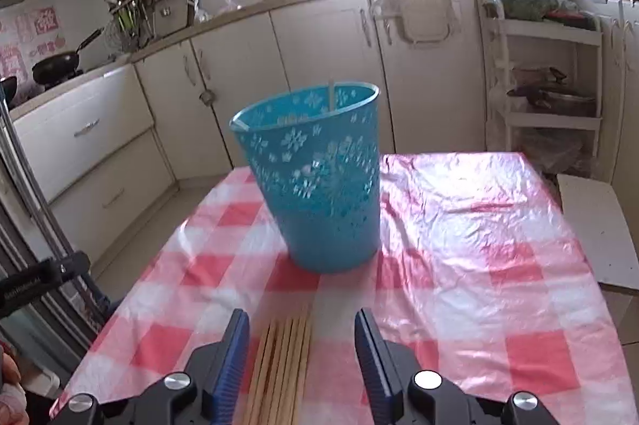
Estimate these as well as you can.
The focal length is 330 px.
[request] Based on the image, is the turquoise plastic basket at pixel [319, 185] less than 18 cm across? Return a boolean.
[reply] true
[request] In terms of the image's left and right, which way does the red-and-white checked plastic cloth at pixel [539, 351] go to reach the turquoise plastic basket at pixel [319, 185]?
[reply] left
[request] Vertically in the frame, which direction is the red-and-white checked plastic cloth at pixel [539, 351] from the turquoise plastic basket at pixel [319, 185]: down or up?
[reply] down
